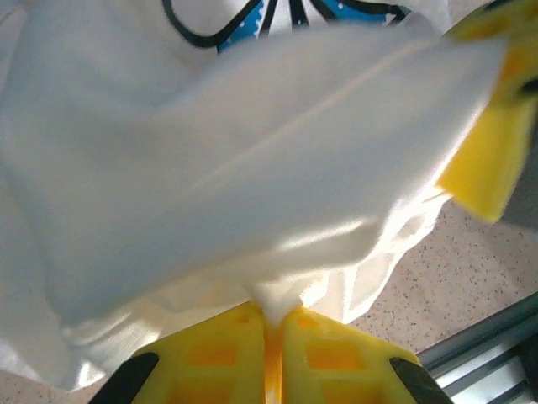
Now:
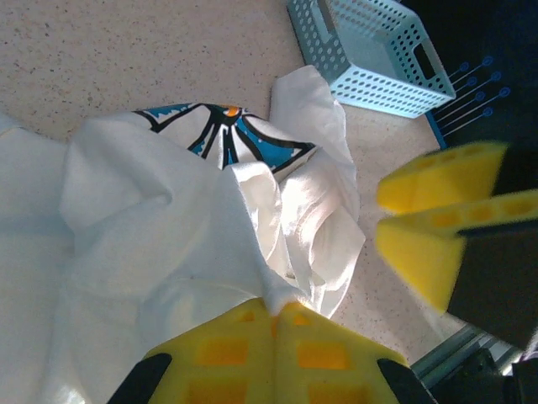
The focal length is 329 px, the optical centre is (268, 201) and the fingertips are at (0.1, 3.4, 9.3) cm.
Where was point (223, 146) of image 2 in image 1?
[291, 18]
